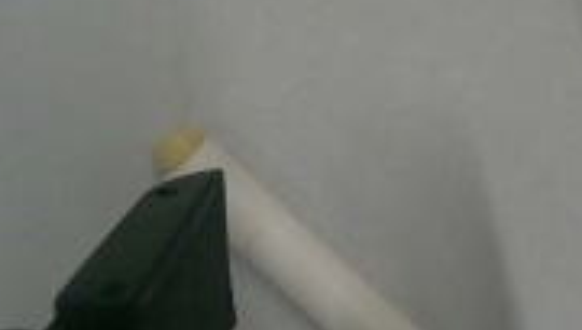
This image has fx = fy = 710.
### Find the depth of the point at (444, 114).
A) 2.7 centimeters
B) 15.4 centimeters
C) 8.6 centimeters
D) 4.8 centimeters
B) 15.4 centimeters

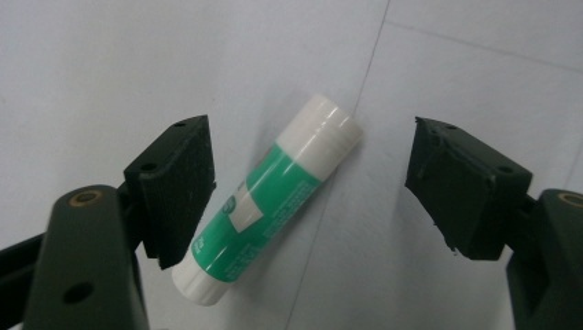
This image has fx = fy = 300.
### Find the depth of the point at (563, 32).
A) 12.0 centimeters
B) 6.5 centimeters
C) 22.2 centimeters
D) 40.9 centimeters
A) 12.0 centimeters

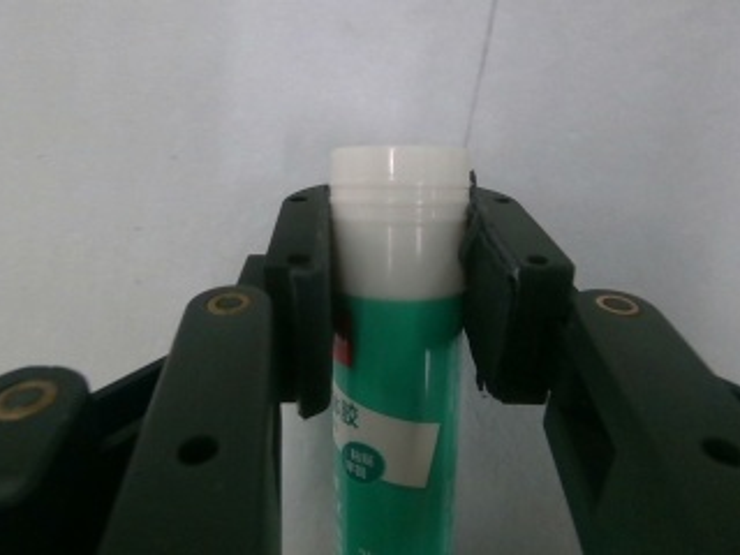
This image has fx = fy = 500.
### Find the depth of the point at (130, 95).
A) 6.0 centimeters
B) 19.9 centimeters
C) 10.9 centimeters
C) 10.9 centimeters

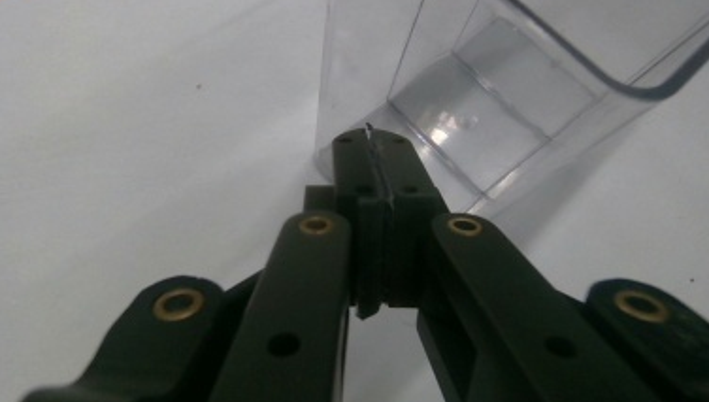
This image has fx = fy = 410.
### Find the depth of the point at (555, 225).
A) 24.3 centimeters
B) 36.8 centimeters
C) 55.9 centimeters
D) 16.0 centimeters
D) 16.0 centimeters

